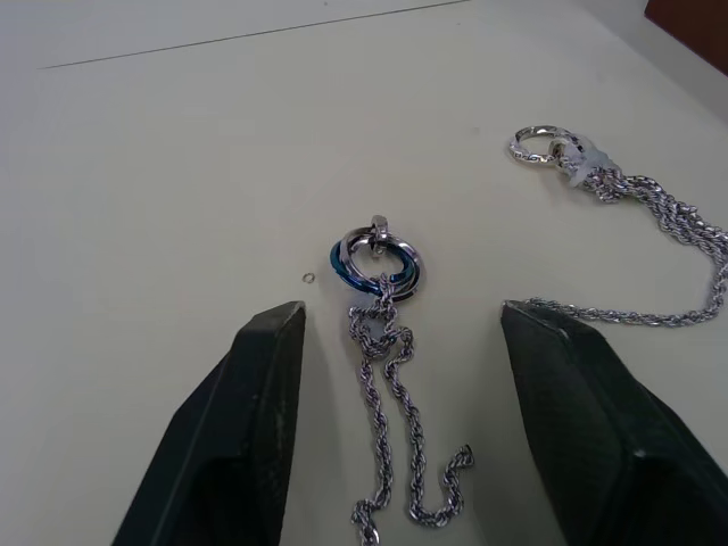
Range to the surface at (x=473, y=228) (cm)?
around 12.6 cm
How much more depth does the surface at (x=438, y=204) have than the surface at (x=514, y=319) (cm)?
around 4.4 cm
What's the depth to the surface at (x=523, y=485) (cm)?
around 8.5 cm
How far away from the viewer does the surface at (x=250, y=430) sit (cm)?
around 5.8 cm
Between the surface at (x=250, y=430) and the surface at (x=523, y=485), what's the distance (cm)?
around 5.7 cm
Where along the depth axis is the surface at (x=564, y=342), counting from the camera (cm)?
around 7.0 cm
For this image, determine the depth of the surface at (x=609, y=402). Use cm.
around 6.0 cm
